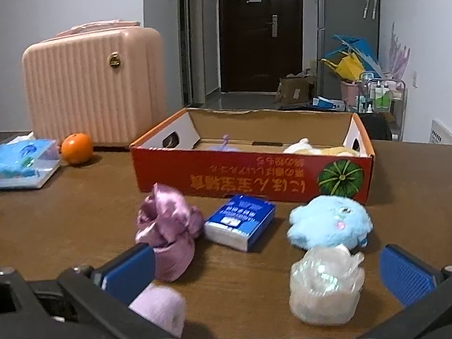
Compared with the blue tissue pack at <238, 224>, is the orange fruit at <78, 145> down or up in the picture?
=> up
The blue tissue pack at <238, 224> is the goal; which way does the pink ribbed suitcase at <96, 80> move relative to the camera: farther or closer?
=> closer
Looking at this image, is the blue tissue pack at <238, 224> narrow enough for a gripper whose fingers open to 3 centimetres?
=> no
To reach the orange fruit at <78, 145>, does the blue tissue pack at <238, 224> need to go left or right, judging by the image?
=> left
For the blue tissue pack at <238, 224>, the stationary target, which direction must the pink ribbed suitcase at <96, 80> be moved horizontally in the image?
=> right
